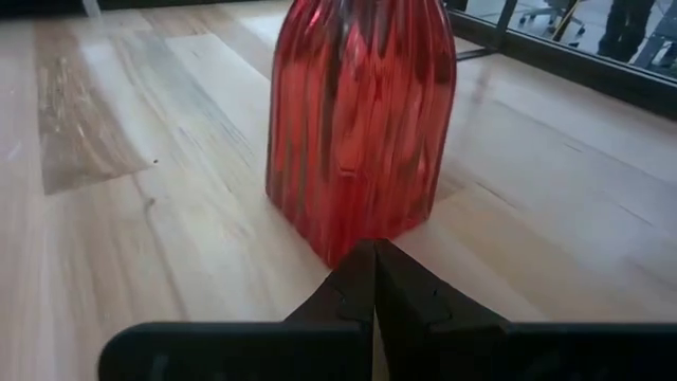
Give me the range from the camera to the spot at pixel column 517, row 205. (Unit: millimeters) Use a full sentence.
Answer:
The distance between the camera and the spot at pixel column 517, row 205 comes out to 157 millimeters.
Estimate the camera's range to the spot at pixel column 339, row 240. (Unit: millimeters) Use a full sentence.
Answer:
From the viewpoint of this photo, the spot at pixel column 339, row 240 is 114 millimeters away.
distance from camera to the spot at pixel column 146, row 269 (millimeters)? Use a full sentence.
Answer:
The distance between the camera and the spot at pixel column 146, row 269 comes out to 116 millimeters.
